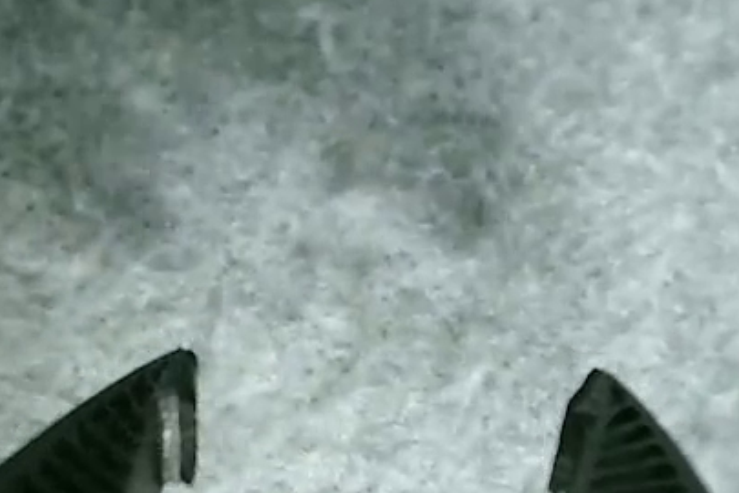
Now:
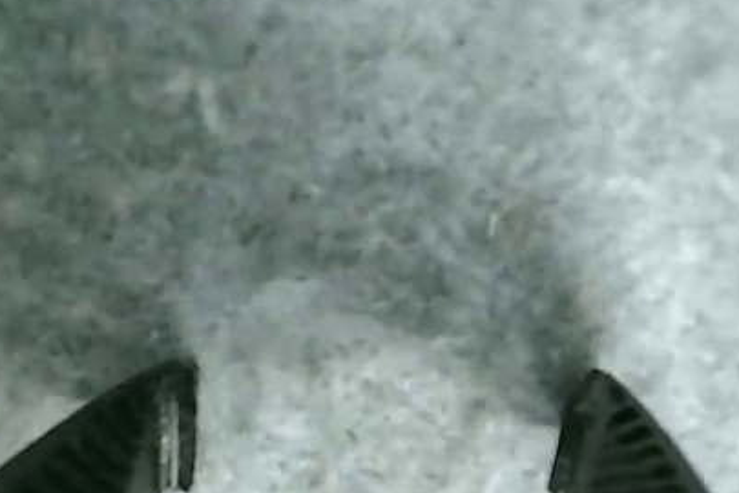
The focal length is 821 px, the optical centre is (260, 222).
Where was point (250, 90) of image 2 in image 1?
[358, 29]
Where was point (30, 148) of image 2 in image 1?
[166, 48]
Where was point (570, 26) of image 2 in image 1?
[624, 20]
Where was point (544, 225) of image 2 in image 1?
[570, 180]
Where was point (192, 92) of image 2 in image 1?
[314, 20]
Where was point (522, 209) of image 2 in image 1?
[555, 164]
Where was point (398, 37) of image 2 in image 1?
[487, 5]
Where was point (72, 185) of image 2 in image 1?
[194, 83]
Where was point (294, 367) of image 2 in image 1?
[346, 266]
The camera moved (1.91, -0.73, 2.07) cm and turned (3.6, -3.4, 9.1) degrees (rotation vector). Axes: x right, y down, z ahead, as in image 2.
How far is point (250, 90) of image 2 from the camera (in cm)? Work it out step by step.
Same point in image 1: (358, 29)
Lens distortion: small
Corrected for the turn = (358, 29) rotated by (-3.6, 3.4, -9.1) degrees = (378, 64)
Parallax in x = 378 - 250 = 128 px
Pixels from centre = 378 - 260 = 118 px
Depth = (focal length × move right - pixels from centre × move ahead) / parallax = (821 × 1.91 - 118 × 2.07) / 128 = (1568.11 - 244.26) / 128 = 1323.85 / 128 = 10.3 cm
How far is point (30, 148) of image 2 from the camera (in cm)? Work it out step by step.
Same point in image 1: (166, 48)
Lens distortion: small
Corrected for the turn = (166, 48) rotated by (-3.6, 3.4, -9.1) degrees = (194, 115)
Parallax in x = 194 - 30 = 164 px
Pixels from centre = 194 - 260 = -66 px
Depth = (focal length × move right - pixels from centre × move ahead) / parallax = (821 × 1.91 - (-66) × 2.07) / 164 = (1568.11 - (-136.62)) / 164 = 1704.73 / 164 = 10.4 cm
